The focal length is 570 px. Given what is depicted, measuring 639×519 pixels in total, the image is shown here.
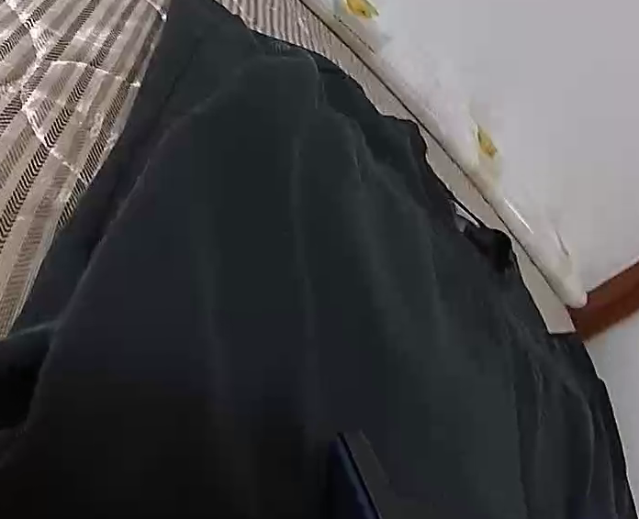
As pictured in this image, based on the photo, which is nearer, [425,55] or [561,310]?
[425,55]

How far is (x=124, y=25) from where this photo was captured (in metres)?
0.223

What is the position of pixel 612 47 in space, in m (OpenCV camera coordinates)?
(0.364, -0.255, 0.586)

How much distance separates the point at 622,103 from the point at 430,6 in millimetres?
290

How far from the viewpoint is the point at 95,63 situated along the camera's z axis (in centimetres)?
19.1

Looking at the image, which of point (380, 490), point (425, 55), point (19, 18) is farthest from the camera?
point (425, 55)

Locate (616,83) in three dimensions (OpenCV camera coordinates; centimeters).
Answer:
(38.2, -22.0, 62.0)

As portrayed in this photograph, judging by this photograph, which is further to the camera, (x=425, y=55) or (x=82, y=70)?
(x=425, y=55)

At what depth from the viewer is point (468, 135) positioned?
0.633 meters

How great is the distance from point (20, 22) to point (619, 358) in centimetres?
97.0

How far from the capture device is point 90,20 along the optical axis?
0.668ft

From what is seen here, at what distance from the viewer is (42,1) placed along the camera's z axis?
0.183 metres

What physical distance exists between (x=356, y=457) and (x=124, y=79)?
16.4 cm

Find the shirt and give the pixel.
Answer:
(271,286)

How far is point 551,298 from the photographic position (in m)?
0.751

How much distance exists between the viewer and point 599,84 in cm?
62.3

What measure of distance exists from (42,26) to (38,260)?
105 mm

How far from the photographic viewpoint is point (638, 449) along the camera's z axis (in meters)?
0.760
